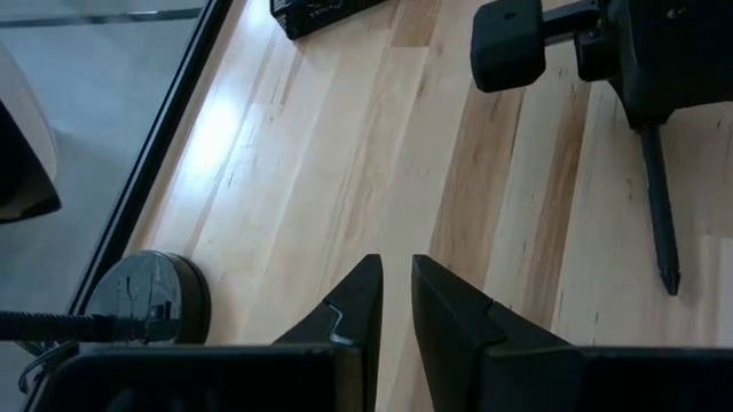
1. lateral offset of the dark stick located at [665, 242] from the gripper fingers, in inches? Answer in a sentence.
Centering the tool tip on the dark stick located at [665, 242] calls for a sideways translation of 6.4 inches right.
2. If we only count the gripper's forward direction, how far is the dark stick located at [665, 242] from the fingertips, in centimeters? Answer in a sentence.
Looking down the gripper's axis, the fingertips are behind the dark stick located at [665, 242] by 10.0 centimeters.
